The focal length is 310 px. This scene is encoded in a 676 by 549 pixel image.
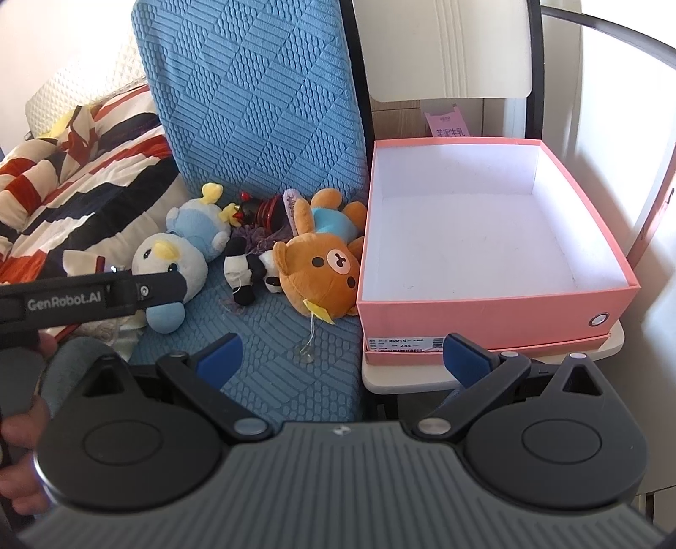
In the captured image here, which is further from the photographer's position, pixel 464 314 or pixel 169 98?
pixel 169 98

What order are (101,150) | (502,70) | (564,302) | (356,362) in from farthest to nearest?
(101,150) > (502,70) > (356,362) > (564,302)

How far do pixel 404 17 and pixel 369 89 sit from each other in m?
0.141

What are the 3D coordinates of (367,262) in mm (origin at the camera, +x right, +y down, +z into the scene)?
(24, 2, 322)

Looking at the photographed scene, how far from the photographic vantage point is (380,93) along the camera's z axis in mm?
461

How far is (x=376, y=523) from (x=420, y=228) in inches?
19.21

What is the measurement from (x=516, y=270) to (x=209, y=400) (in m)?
0.444

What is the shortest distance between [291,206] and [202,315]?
0.230 meters

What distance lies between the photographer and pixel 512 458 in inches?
1.66

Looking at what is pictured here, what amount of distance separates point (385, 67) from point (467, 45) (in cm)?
14.7

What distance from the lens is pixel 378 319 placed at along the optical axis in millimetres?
283

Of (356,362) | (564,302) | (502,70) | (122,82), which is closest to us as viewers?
(564,302)

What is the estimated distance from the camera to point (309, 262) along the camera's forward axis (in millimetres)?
361

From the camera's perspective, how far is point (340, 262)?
375mm

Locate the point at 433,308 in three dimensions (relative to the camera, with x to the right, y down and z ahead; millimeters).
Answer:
(77, 42, 259)

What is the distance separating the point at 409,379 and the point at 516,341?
0.127m

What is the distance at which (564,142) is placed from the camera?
1.788 feet

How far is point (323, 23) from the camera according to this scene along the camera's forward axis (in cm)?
32.7

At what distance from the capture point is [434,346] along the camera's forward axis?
0.305m

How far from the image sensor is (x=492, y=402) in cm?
6.4

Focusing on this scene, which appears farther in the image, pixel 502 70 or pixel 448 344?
pixel 502 70

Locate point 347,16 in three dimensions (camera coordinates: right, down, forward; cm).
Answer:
(0.5, -37.4, 37.1)

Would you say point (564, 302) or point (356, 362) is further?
point (356, 362)
